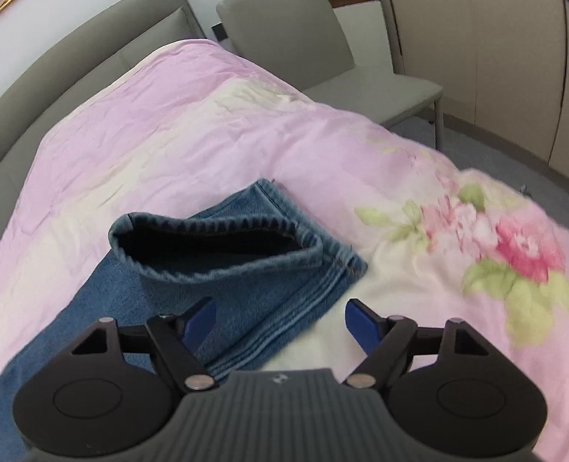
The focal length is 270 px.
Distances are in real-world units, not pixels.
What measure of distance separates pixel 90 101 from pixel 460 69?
1559mm

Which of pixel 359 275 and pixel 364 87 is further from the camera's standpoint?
pixel 364 87

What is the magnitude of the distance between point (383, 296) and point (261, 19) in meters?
0.943

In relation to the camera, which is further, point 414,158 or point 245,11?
point 245,11

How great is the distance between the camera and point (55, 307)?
0.302m

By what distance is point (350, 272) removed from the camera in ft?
0.665

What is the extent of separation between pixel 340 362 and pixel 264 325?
6.2cm

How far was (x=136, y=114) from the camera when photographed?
559 millimetres

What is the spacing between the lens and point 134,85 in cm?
62.2

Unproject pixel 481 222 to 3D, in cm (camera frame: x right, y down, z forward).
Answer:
(17.6, -0.9, 19.9)

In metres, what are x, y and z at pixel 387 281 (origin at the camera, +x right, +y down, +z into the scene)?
(0.077, 0.037, 0.193)

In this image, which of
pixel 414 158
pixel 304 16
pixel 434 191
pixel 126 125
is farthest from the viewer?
pixel 304 16

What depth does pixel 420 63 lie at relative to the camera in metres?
1.139

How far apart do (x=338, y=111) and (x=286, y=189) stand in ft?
0.623

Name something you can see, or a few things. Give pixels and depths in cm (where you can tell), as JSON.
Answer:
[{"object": "bedspread", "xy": [394, 156], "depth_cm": 27.2}, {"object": "pants", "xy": [226, 255]}, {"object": "grey chair", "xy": [321, 53], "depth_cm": 87.1}]

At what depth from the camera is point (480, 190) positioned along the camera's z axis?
8.97 inches

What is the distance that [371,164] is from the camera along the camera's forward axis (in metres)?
0.264

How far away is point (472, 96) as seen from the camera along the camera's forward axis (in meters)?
1.013
